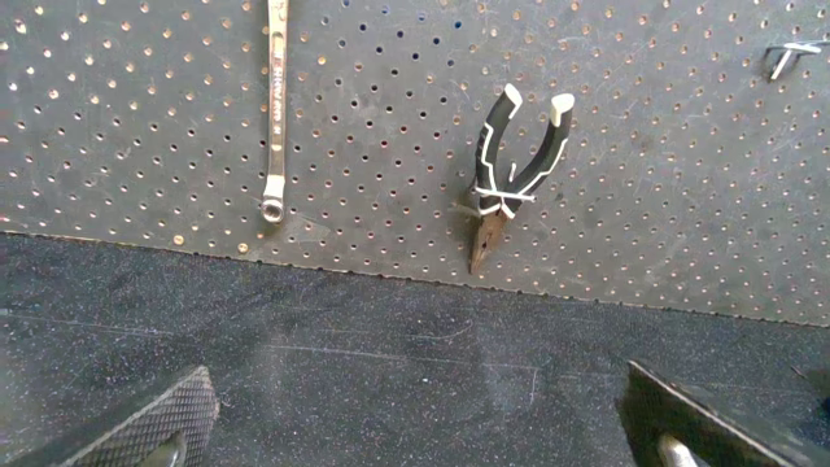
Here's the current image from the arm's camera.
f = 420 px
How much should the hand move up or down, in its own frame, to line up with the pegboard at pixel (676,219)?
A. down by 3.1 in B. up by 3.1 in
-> A. down by 3.1 in
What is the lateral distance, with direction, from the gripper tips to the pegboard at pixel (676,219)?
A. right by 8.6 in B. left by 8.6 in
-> A. right by 8.6 in
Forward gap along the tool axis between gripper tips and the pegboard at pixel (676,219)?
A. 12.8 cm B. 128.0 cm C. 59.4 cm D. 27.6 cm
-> D. 27.6 cm
